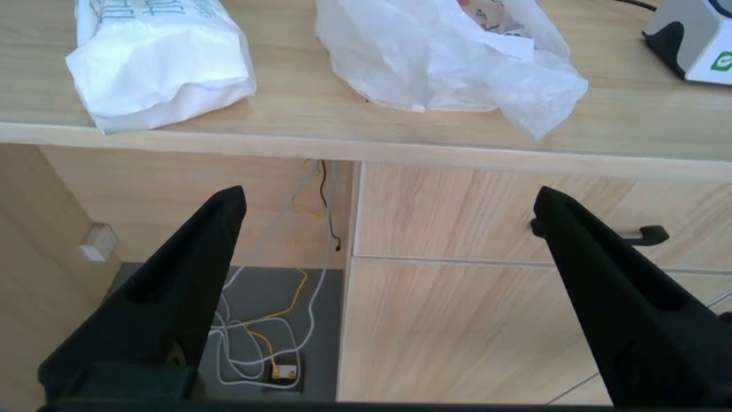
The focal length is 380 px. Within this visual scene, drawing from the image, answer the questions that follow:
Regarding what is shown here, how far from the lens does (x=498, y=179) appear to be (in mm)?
319

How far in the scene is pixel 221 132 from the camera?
0.900 feet

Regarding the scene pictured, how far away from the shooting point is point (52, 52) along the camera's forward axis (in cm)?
33.3

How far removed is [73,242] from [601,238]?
1266 millimetres

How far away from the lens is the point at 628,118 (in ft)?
1.04

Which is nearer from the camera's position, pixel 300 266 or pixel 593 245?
pixel 593 245

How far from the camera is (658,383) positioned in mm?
78

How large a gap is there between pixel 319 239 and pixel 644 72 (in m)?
0.92

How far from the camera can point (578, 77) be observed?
0.26 meters

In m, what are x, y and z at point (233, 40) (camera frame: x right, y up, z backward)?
(-0.092, 0.116, -0.255)

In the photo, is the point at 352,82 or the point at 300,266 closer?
the point at 352,82

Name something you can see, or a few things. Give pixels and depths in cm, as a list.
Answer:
- bag (445, 52): 22.8 cm

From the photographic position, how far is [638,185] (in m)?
0.32

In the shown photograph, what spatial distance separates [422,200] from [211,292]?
0.831 ft

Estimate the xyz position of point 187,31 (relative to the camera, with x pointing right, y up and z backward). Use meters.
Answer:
(-0.118, 0.117, -0.243)

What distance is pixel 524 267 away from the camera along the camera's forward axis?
1.306 feet

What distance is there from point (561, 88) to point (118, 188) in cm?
108.9

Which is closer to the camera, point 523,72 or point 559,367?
point 523,72
